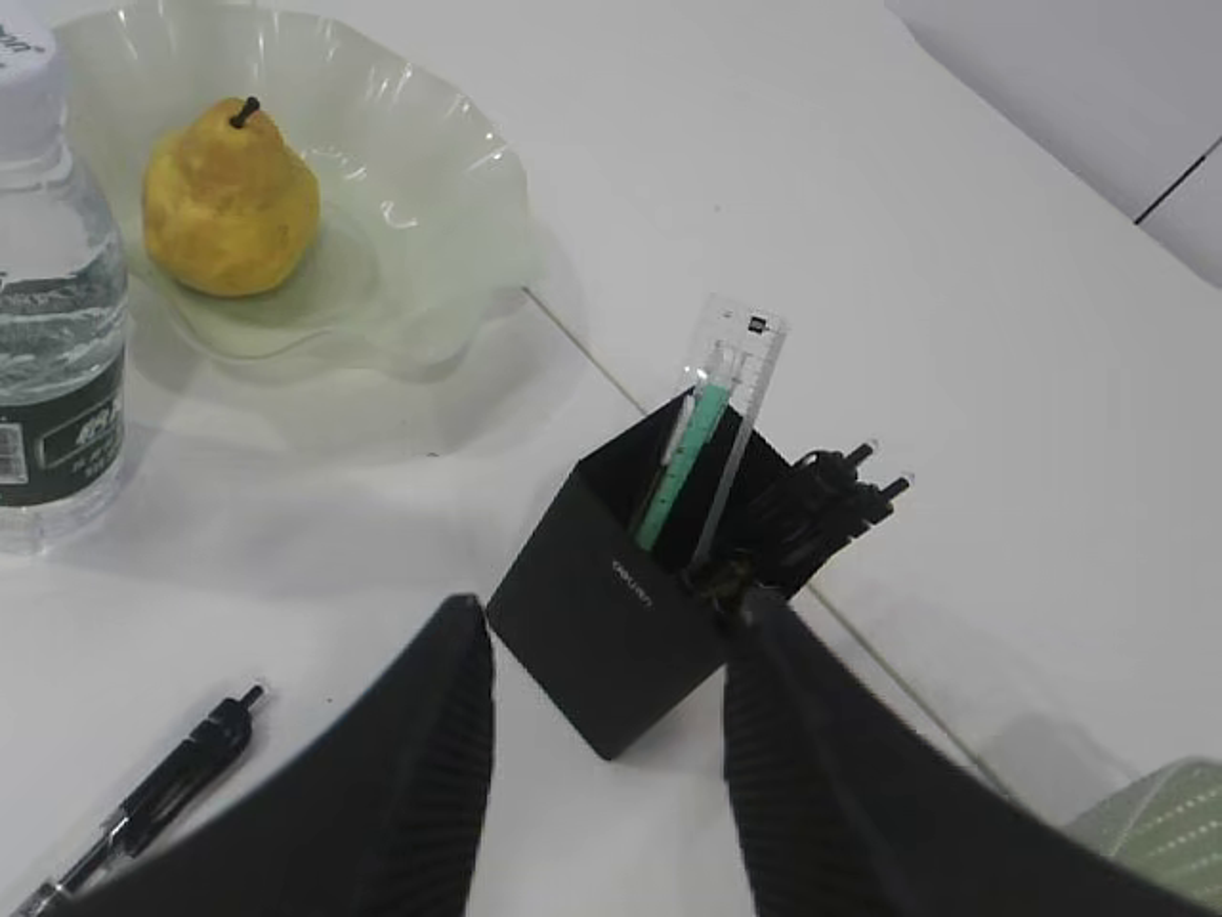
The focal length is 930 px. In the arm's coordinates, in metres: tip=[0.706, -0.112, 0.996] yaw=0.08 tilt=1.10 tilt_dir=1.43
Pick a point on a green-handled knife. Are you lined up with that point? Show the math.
Green-handled knife: pixel (673, 476)
Going straight down, the gripper lands at: (307, 907)
Error right in the image: about 0.093 m
Error up in the image: about 0.129 m
Image right, in the arm's axes = (cos(yaw), sin(yaw)) = (cos(0.08), sin(0.08)) = (0.997, 0.080)
Image up, in the arm's axes = (-sin(yaw), cos(yaw)) = (-0.080, 0.997)
Move = error right * image right + error up * image up = 0.093 * (0.997, 0.080) + 0.129 * (-0.080, 0.997) = (0.082, 0.136) m
Goal = tip + move = (0.706, -0.112) + (0.082, 0.136) = (0.788, 0.024) m
Length of the move = sqrt(0.082^2 + 0.136^2) = 0.159 m
Lined up (within 0.02 m)? 0.159 >= 0.02, so no
